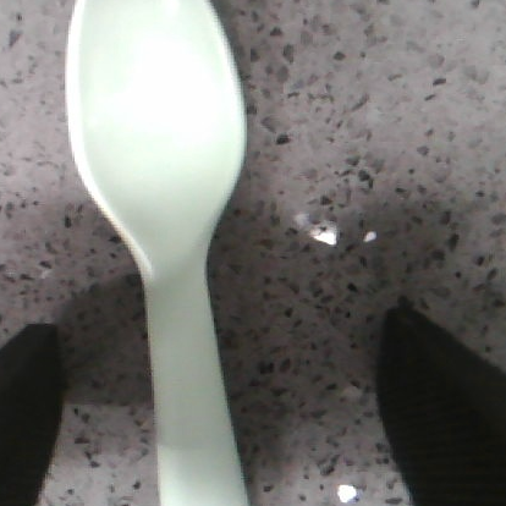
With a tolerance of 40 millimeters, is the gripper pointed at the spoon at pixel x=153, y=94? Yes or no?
No.
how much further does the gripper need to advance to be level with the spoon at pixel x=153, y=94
0.007 meters.
